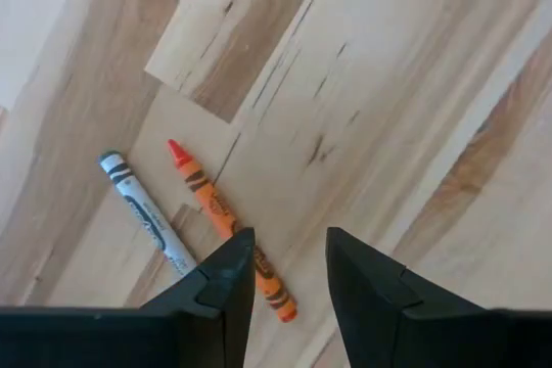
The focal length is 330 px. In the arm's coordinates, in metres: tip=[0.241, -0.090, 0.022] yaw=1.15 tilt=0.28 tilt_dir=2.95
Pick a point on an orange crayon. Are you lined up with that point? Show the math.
Orange crayon: at (269, 284)
Going straight down, the gripper lands at: (292, 223)
Error right in the image ≈ -0.011 m
Error up in the image ≈ -0.027 m
Image right, in the arm's axes = (cos(yaw), sin(yaw)) = (cos(1.15), sin(1.15)) = (0.408, 0.913)
Image up, in the arm's axes = (-sin(yaw), cos(yaw)) = (-0.913, 0.408)
Move = error right * image right + error up * image up = -0.011 * (0.408, 0.913) + (-0.027) * (-0.913, 0.408) = (0.020, -0.021) m
Goal = tip + move = (0.241, -0.090) + (0.020, -0.021) = (0.261, -0.111) m
Distance to move = sqrt(0.020^2 + (-0.021)^2) = 0.029 m
Lined up (within 0.02 m)? 0.029 >= 0.02, so no
